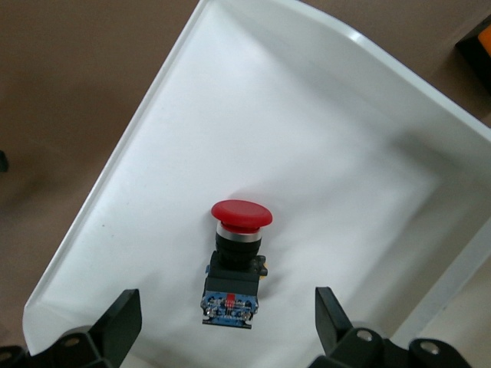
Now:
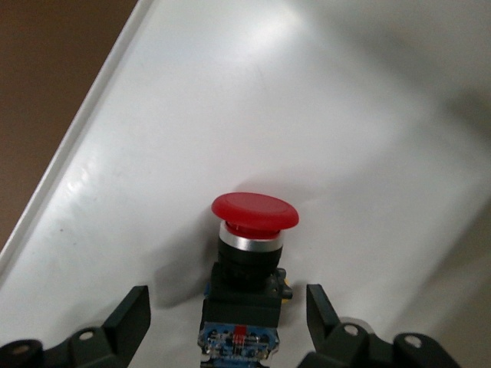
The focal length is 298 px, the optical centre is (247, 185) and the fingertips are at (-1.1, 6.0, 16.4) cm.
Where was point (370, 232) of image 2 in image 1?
[330, 229]
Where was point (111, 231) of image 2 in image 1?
[138, 226]
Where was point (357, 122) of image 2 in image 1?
[321, 149]
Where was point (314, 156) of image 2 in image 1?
[288, 174]
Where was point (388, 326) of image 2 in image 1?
[350, 296]
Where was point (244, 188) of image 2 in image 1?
[235, 196]
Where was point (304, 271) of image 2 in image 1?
[278, 257]
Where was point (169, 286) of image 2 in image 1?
[180, 266]
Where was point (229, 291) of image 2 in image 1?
[223, 270]
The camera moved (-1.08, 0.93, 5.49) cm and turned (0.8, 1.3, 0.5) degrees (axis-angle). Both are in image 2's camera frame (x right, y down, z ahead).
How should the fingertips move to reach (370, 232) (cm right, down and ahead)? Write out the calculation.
Match in image 1: (330, 229)
Lens distortion: small
Corrected for the turn = (330, 229) rotated by (-0.8, -1.3, -0.5) degrees = (323, 232)
Parallax in x = 323 - 370 = -47 px
Pixels from centre = 323 - 247 = 76 px
Depth = (focal length × move right - pixels from centre × move ahead) / parallax = (298 × (-1.08) - 76 × 5.49) / (-47) = (-321.84 - 417.24) / (-47) = -739.08 / (-47) = 15.7 cm
Right of the camera = (x - centre x) × depth / focal length = (370 - 247) × 15.7 / 298 = 6.5 cm
Down from the camera = (y - centre y) × depth / focal length = (232 - 185) × 15.7 / 298 = 2.5 cm
Offset = (right, down, depth) - fingertips = (6.5, 2.5, 15.7) - (-1.1, 6.0, 16.4) = (7.6, -3.5, -0.7) cm
Between the fingers? no
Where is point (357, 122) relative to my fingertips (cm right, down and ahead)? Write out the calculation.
Match in image 1: (321, 149)
Lens distortion: small
Corrected for the turn = (321, 149) rotated by (-0.8, -1.3, -0.5) degrees = (313, 153)
Parallax in x = 313 - 357 = -44 px
Pixels from centre = 313 - 247 = 66 px
Depth = (focal length × move right - pixels from centre × move ahead) / parallax = (298 × (-1.08) - 66 × 5.49) / (-44) = (-321.84 - 362.34) / (-44) = -684.18 / (-44) = 15.5 cm
Right of the camera = (x - centre x) × depth / focal length = (357 - 247) × 15.5 / 298 = 5.7 cm
Down from the camera = (y - centre y) × depth / focal length = (122 - 185) × 15.5 / 298 = -3.3 cm
Offset = (right, down, depth) - fingertips = (5.7, -3.3, 15.5) - (-1.1, 6.0, 16.4) = (6.8, -9.3, -0.9) cm
Between the fingers? no
